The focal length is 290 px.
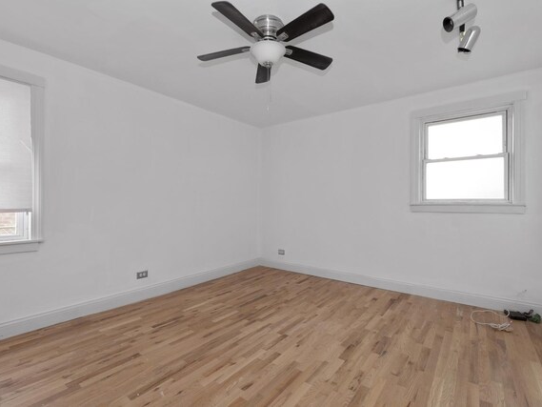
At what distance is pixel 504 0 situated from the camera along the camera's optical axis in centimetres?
212

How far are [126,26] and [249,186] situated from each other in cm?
343

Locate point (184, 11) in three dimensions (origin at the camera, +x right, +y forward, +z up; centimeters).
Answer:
(-70, 228, 153)

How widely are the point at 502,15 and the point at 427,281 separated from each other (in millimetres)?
3075

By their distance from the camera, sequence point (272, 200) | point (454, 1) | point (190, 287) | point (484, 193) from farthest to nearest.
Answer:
point (272, 200), point (190, 287), point (484, 193), point (454, 1)

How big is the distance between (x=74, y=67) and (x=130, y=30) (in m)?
1.14

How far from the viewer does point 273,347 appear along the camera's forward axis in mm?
2566

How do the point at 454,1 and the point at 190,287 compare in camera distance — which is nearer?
the point at 454,1

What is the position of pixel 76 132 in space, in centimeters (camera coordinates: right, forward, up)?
(-218, 319, 80)

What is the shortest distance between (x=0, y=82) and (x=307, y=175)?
4.12 meters

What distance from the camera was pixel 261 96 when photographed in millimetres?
4074

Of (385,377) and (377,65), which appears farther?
(377,65)

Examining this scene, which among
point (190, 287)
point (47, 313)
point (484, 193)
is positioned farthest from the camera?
point (190, 287)

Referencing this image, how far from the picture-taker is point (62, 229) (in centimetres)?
310

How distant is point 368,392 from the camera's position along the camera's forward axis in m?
1.98

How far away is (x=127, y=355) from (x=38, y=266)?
1.43 meters

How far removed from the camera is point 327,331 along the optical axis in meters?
2.89

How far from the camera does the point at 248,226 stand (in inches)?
218

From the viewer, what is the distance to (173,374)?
2.16 m

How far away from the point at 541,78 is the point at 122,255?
17.6 ft

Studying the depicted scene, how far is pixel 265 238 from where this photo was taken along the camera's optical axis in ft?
18.9

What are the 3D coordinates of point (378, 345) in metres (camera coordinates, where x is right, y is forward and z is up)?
(0.98, 2.61, -1.30)

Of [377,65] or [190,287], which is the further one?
[190,287]
